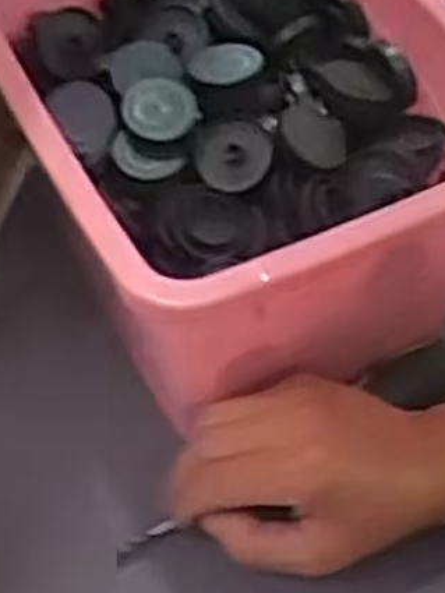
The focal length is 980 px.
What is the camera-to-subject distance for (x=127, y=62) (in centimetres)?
44.3

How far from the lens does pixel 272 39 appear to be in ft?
1.52

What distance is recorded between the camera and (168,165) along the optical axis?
0.43 metres

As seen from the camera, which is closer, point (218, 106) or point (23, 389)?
point (218, 106)

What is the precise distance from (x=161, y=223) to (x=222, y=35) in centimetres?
9.9

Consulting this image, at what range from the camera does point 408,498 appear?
1.336 feet

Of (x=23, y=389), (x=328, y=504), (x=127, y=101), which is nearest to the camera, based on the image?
(x=328, y=504)

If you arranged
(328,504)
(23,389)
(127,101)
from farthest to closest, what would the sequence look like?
(23,389) > (127,101) > (328,504)

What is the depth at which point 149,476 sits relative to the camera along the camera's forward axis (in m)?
0.45

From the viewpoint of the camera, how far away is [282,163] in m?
0.42

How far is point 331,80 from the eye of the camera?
17.89 inches

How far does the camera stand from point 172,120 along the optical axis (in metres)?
0.44

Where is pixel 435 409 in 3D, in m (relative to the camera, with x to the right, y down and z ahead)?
(0.097, 0.052, 0.449)

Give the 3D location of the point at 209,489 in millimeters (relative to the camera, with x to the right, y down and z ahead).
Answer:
(-5, 81, 410)

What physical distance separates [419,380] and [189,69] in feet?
0.58

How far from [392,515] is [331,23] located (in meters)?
0.23

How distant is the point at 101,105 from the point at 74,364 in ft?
0.43

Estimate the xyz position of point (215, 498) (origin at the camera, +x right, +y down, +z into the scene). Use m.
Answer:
(-0.003, 0.085, 0.408)

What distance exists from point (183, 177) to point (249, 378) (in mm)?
91

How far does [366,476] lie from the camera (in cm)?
39.5

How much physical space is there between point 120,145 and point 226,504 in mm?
161

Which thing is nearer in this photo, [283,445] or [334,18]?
[283,445]

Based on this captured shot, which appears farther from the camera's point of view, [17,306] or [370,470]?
[17,306]
